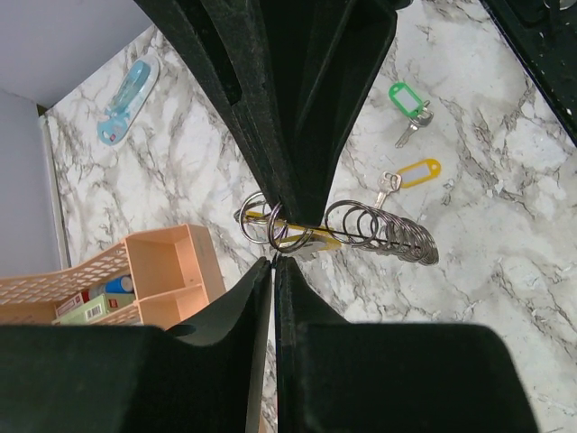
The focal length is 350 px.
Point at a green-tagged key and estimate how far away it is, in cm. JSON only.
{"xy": [401, 94], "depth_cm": 40.5}
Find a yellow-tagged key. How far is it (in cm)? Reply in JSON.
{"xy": [425, 170], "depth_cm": 38.3}
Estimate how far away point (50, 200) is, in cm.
65.7
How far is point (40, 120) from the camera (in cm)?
70.9
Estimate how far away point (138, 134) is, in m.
0.579
